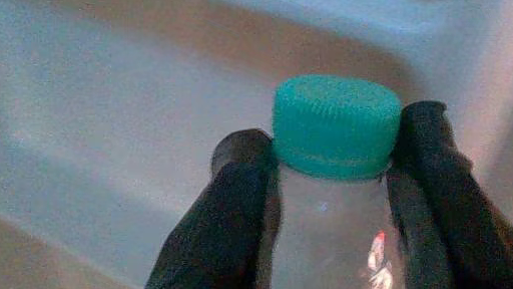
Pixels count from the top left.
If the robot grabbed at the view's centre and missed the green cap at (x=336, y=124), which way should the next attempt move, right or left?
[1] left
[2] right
2

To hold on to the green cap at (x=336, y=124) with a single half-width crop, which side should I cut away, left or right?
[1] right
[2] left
2

